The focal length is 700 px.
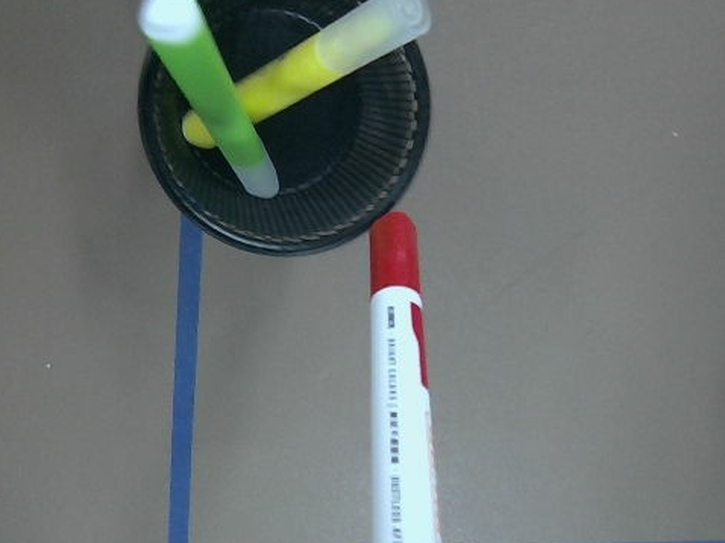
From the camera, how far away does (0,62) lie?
0.943ft

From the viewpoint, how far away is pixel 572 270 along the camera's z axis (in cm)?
35.9

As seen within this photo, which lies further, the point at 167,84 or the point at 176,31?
the point at 167,84

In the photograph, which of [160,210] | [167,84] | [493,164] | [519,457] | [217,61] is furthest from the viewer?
[519,457]

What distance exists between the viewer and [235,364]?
34.2 centimetres

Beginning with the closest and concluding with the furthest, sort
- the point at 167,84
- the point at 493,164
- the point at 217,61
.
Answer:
the point at 217,61 → the point at 167,84 → the point at 493,164

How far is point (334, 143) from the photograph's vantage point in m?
0.31

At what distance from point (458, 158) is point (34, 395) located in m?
0.23

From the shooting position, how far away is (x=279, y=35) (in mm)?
290

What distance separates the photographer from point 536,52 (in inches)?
12.72

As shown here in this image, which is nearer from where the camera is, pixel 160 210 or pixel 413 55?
pixel 413 55

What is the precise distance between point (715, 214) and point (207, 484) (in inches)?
11.63

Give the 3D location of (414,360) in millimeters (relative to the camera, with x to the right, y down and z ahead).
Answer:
(12, 21, 164)

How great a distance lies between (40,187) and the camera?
30.3 cm

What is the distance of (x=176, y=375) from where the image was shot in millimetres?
339

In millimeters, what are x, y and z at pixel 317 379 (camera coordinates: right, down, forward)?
(-23, 55, 352)

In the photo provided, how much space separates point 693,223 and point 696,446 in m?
0.14

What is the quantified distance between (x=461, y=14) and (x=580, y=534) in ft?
0.97

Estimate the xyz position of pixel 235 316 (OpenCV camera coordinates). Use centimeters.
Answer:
(-6.1, 2.1, 33.5)

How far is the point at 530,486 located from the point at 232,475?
0.17m

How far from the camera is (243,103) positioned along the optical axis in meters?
0.25

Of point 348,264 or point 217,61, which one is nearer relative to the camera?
point 217,61

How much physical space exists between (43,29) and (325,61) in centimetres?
13.9
